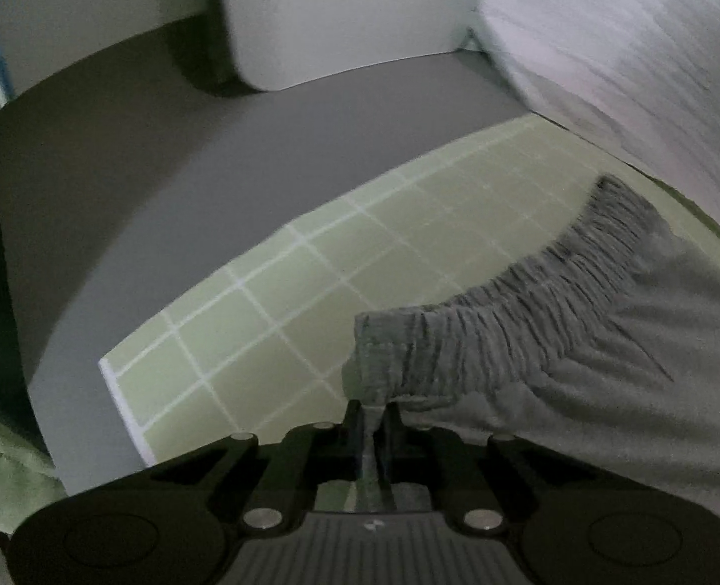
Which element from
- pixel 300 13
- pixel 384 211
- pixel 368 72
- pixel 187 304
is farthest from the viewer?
pixel 368 72

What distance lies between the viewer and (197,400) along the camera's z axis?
0.165 m

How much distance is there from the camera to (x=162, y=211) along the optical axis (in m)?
0.240

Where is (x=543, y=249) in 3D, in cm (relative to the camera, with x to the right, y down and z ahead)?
(12.4, -3.1, 22.8)

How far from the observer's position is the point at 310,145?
0.286 meters

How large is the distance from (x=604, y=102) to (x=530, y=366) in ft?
1.218

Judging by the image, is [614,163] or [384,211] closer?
[384,211]

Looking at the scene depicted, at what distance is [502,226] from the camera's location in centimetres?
23.8

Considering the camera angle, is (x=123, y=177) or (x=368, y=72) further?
(x=368, y=72)

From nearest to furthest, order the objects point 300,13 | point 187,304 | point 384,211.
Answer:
1. point 187,304
2. point 384,211
3. point 300,13

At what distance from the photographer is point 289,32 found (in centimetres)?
30.8

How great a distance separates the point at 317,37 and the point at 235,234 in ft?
0.865

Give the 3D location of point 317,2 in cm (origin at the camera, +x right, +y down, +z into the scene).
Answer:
(-4.8, -30.5, 29.7)

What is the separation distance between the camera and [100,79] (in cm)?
28.5

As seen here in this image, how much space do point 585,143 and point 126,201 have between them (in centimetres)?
45.4

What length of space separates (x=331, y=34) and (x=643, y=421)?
1.451ft

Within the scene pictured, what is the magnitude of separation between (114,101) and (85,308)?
271 millimetres

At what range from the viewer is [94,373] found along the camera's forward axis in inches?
6.63

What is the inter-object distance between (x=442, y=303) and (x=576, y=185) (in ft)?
0.641

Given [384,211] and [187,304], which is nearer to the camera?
[187,304]

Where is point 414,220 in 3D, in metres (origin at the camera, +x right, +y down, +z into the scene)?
(0.035, -0.047, 0.237)

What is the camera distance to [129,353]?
17.7 centimetres

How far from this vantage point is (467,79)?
39.8 cm
